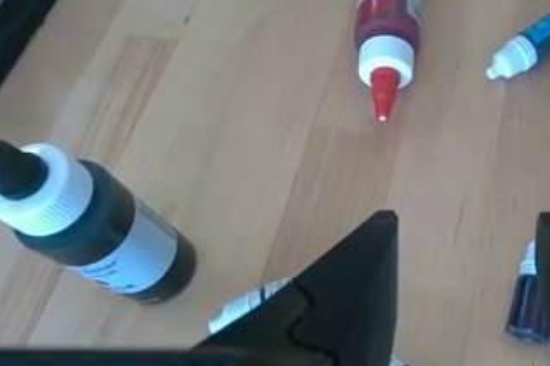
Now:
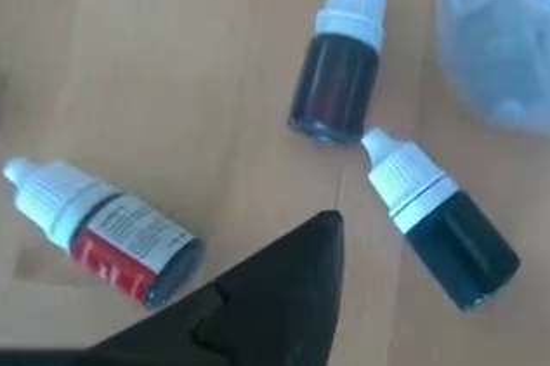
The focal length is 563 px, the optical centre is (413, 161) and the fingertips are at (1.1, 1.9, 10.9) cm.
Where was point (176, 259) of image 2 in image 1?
out of view
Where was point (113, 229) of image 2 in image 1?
out of view
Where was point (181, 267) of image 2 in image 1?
out of view
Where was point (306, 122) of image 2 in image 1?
[519, 328]
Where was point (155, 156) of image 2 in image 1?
[421, 343]
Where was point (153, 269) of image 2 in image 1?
out of view
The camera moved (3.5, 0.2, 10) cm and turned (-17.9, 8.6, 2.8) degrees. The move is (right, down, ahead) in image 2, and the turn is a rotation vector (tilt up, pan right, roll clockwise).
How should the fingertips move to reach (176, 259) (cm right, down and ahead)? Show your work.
Same point in image 1: out of view, so can't triangulate
Depth by eye ≈ 12.6 cm
Right of the camera = (x - centre x) × depth / focal length = (176 - 413) × 12.6 / 563 = -5.3 cm
Down from the camera = (y - centre y) × depth / focal length = (259 - 161) × 12.6 / 563 = 2.2 cm
Offset = (right, down, depth) - fingertips = (-5.3, 2.2, 12.6) - (1.1, 1.9, 10.9) = (-6.4, 0.3, 1.7) cm
Between the fingers? no
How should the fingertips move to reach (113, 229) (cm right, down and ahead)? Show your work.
Same point in image 1: out of view, so can't triangulate
Depth by eye ≈ 12.3 cm
Right of the camera = (x - centre x) × depth / focal length = (113 - 413) × 12.3 / 563 = -6.6 cm
Down from the camera = (y - centre y) × depth / focal length = (229 - 161) × 12.3 / 563 = 1.5 cm
Offset = (right, down, depth) - fingertips = (-6.6, 1.5, 12.3) - (1.1, 1.9, 10.9) = (-7.7, -0.4, 1.4) cm
Between the fingers? no
